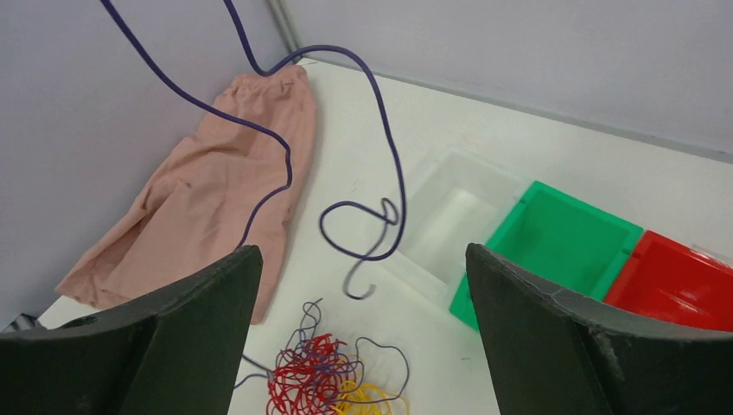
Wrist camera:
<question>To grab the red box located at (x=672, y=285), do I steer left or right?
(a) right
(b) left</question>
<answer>a</answer>
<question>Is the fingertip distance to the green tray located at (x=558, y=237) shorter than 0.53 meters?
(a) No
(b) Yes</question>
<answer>b</answer>
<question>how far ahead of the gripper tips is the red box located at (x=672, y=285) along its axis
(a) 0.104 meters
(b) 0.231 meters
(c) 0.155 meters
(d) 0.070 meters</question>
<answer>a</answer>
